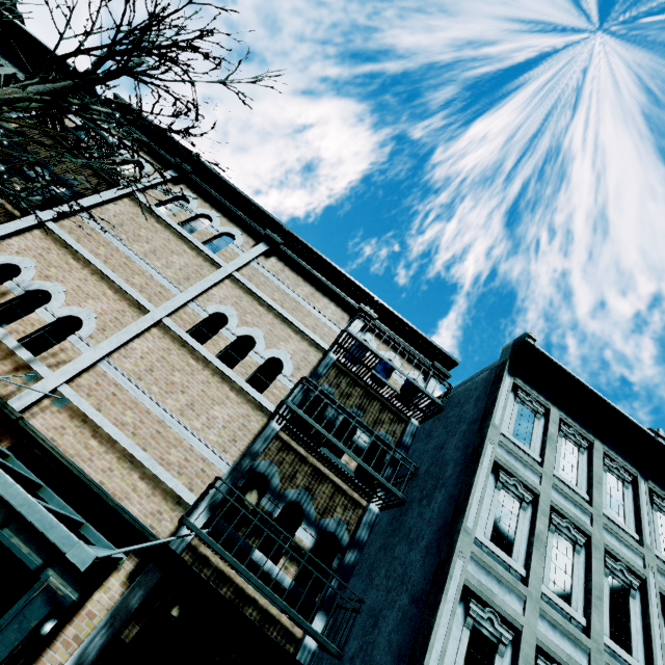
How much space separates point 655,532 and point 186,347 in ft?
45.3

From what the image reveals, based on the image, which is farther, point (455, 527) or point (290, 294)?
point (290, 294)

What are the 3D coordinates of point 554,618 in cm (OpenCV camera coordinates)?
(457, 590, 686)

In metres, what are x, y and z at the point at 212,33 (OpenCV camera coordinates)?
(-2.08, -5.18, 5.77)

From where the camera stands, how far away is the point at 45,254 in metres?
8.20

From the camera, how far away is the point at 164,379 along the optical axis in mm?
7637

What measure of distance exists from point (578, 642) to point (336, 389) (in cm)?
727

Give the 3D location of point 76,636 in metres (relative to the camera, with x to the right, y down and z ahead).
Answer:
(-3.94, 4.68, 5.12)

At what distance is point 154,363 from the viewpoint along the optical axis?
7.75 meters

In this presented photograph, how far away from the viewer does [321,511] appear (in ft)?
24.1

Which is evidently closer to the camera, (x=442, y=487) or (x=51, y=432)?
(x=51, y=432)

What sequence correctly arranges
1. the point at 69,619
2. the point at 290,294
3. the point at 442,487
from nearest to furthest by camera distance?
the point at 69,619 → the point at 442,487 → the point at 290,294

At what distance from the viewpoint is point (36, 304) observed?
7656 mm

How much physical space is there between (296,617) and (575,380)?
10.5 m

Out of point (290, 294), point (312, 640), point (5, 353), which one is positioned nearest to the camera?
point (312, 640)

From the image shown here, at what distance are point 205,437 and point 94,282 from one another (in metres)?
4.85

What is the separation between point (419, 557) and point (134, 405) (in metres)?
7.38

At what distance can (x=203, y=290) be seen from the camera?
9117 mm

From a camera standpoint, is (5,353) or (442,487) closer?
(5,353)

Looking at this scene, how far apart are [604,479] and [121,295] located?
14.3 m

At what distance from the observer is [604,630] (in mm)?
7289

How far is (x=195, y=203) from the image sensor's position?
1099 cm

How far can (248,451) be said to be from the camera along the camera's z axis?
7.32 meters
